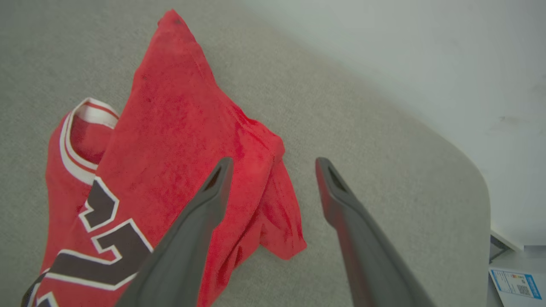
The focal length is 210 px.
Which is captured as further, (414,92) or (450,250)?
(414,92)

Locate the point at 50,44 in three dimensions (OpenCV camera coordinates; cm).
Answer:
(-26.5, -12.9, 23.1)

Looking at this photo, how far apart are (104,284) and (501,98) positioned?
62.6 cm

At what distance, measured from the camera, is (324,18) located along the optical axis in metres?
0.43

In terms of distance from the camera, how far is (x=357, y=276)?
0.204ft

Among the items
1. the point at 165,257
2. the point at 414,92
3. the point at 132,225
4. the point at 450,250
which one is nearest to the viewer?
the point at 165,257

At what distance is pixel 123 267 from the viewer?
0.13m

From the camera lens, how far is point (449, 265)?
25.8 centimetres

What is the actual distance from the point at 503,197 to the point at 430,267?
1.730 ft

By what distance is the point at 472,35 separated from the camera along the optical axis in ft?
1.08

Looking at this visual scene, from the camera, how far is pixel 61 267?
0.12m

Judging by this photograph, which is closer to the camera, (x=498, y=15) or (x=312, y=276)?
(x=312, y=276)

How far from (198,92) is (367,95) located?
0.887 ft

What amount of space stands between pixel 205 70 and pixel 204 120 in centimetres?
5.9

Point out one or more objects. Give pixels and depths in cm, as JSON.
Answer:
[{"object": "T-shirt", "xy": [179, 128], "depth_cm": 18.3}]

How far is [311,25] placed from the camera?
45.3 centimetres

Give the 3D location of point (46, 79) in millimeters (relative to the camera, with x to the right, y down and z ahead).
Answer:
(-249, -80, 215)

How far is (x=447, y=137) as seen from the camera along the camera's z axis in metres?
0.49
